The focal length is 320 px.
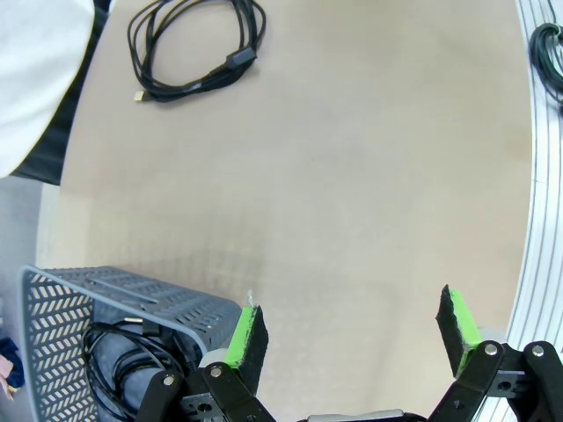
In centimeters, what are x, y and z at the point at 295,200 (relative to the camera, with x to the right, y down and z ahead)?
(1.3, -1.6, 32.4)

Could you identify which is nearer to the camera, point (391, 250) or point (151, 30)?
point (391, 250)

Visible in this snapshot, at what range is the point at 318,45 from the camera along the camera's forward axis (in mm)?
326

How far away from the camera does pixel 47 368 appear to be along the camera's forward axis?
0.269 meters

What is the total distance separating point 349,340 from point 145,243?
25.3 centimetres

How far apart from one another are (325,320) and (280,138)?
7.67 inches

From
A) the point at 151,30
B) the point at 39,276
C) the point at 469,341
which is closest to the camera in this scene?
the point at 469,341

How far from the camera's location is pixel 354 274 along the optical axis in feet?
1.020

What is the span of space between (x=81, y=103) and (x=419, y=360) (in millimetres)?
547

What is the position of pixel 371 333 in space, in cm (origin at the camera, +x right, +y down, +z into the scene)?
(9.2, 12.1, 30.6)

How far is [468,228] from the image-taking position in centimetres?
29.3

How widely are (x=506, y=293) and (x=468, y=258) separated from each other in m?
0.067

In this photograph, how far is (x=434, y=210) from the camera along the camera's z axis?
300 mm

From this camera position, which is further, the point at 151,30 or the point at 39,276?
the point at 151,30

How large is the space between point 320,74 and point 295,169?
0.364 feet

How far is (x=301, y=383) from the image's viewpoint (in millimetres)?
315

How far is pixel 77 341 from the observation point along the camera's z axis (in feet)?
1.060

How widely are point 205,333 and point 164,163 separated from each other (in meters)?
0.213

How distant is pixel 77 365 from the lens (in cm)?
32.1

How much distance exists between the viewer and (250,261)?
1.078 ft

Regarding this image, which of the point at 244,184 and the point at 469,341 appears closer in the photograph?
the point at 469,341

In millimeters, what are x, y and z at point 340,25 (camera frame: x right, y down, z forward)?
(68, -223, 322)

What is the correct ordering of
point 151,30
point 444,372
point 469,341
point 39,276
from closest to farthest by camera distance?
point 469,341
point 39,276
point 444,372
point 151,30
